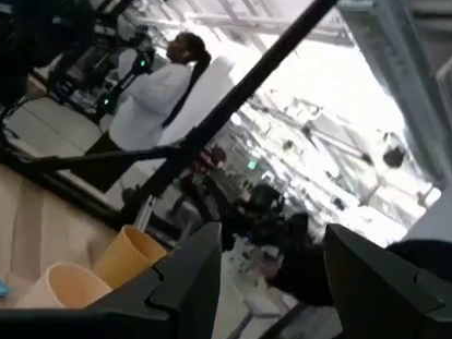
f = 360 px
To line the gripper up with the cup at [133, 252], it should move 15 centimetres left and 18 centimetres down.
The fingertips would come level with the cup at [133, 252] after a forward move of 28 centimetres.
